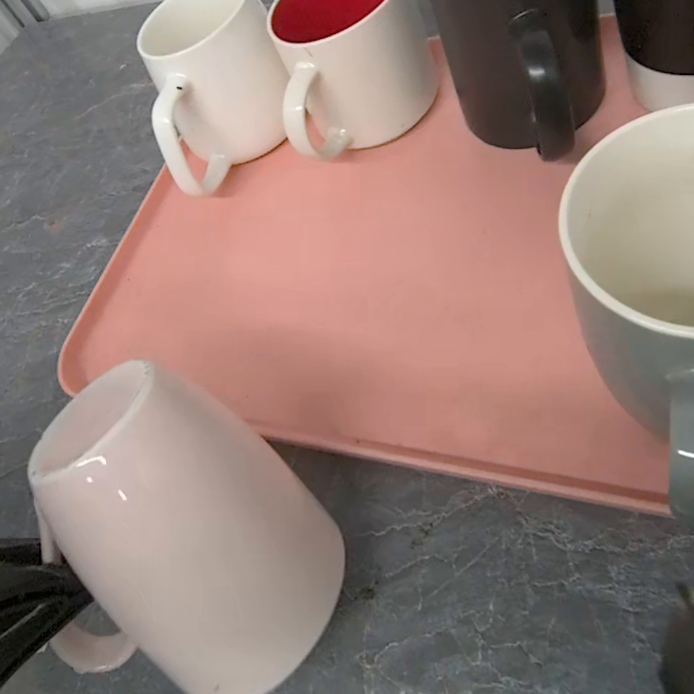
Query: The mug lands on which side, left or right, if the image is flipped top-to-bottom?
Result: left
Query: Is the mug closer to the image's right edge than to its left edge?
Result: no
